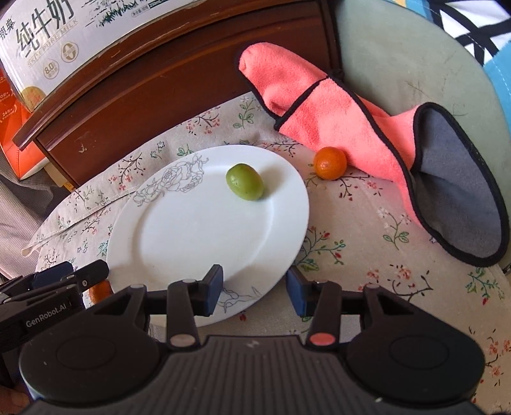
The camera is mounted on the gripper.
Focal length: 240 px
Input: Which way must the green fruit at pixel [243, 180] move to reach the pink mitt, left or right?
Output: right
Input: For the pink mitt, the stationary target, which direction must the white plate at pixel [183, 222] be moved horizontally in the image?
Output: right
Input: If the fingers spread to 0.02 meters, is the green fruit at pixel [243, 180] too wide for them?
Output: Yes.
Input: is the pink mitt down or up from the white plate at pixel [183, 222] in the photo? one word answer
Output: up
